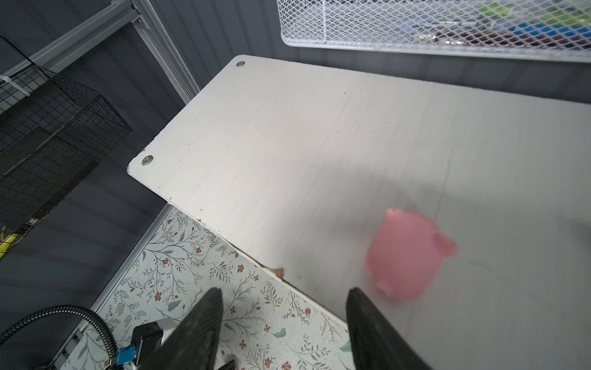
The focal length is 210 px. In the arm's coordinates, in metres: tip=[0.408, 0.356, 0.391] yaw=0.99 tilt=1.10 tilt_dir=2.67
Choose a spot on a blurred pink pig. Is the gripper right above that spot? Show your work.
Blurred pink pig: pixel (406, 253)
Spot straight below the gripper: (323, 328)
Error right in the picture ≈ 0.059 m
Error up in the picture ≈ 0.017 m
Picture right, in the arm's axes = (cos(yaw), sin(yaw)) = (cos(0.99), sin(0.99)) = (0.549, 0.836)
Picture up, in the arm's axes = (-sin(yaw), cos(yaw)) = (-0.836, 0.549)
Move = error right · picture right + error up · picture up = 0.059 · (0.549, 0.836) + 0.017 · (-0.836, 0.549) = (0.018, 0.059) m
Target = tip + move = (0.408, 0.356) + (0.018, 0.059) = (0.426, 0.415) m
Distance to move = √(0.018² + 0.059²) = 0.062 m
Lined up (within 0.02 m)? 0.062 ≥ 0.02, so no
